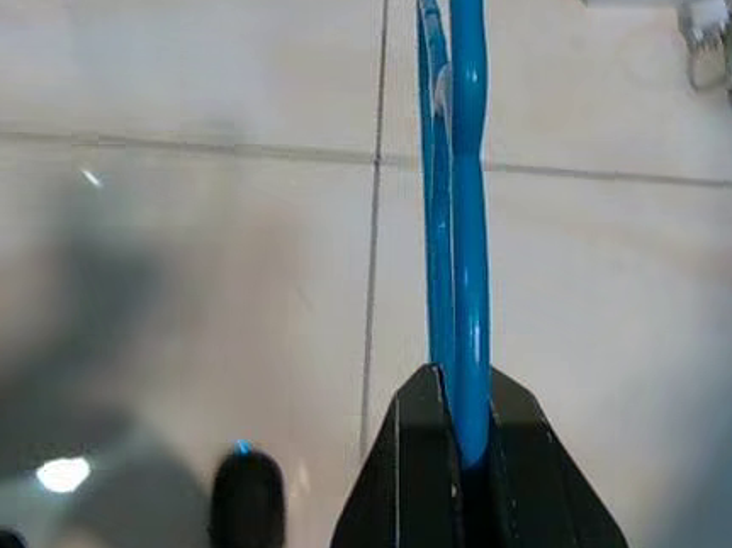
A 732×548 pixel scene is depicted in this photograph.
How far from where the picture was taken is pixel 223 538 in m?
0.628

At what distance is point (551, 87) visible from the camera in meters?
0.689

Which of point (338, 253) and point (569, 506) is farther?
point (338, 253)

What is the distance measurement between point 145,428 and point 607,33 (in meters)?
0.604

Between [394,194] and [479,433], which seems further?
[394,194]

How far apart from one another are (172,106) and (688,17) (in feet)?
1.720

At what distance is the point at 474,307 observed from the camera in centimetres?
7.8

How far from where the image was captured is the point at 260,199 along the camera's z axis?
673 mm

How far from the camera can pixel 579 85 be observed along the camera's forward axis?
69.0 centimetres

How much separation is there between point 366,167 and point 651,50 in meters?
0.318

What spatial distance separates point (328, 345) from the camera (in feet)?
2.179

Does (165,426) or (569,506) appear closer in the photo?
(569,506)

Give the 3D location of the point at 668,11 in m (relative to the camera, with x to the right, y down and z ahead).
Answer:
(0.311, -0.271, 0.698)

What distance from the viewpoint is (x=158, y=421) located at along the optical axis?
65.8 cm

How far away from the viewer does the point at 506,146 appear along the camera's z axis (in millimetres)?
684

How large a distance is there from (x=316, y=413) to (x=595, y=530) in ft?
1.978

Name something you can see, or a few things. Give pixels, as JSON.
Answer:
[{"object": "thin blue hanger", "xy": [462, 153]}]

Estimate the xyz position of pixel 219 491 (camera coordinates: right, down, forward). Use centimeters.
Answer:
(-13.7, 20.5, 64.2)
